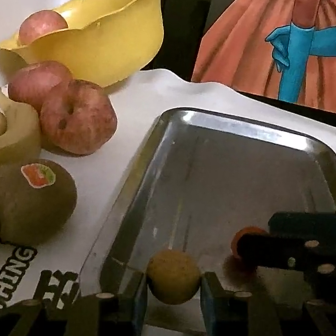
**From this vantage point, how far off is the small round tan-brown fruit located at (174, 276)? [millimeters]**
It's 150 mm away.

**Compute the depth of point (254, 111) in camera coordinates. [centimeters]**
Around 46.7 cm.

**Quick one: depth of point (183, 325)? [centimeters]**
That's 15.6 cm.

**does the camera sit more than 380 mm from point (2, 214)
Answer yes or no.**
No.

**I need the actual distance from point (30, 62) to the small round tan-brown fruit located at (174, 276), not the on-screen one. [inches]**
It's about 12.0 in.

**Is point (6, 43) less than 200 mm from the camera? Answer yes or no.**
No.

